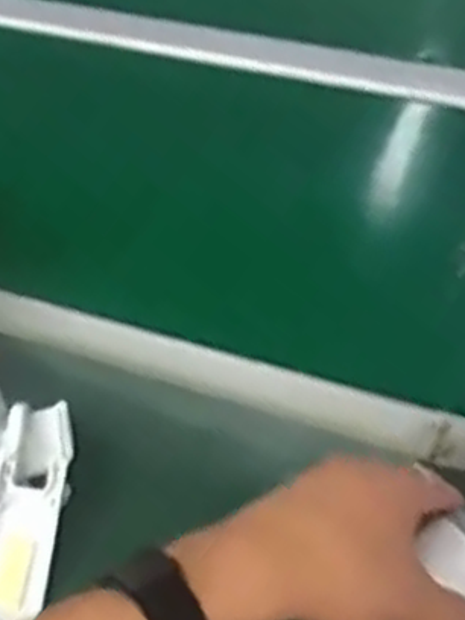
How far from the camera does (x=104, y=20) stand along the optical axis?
3.480 feet

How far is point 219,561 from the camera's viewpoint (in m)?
0.411

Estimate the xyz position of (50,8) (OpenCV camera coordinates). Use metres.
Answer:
(-0.202, -0.335, 1.081)

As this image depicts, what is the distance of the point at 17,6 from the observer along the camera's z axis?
1.095m

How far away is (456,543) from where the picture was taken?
0.520 metres

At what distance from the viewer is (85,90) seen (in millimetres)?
889

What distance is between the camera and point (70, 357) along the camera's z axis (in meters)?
0.675

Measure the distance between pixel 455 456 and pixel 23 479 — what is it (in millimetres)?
254

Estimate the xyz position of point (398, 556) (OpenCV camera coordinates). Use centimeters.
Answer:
(7.0, 10.4, 45.1)

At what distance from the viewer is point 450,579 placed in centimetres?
50.9

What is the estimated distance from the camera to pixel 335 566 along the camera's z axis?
431mm

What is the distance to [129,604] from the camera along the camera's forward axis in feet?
1.291

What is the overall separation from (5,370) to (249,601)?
0.943 ft

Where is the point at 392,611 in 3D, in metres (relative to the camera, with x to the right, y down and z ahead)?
(0.067, 0.127, 0.452)
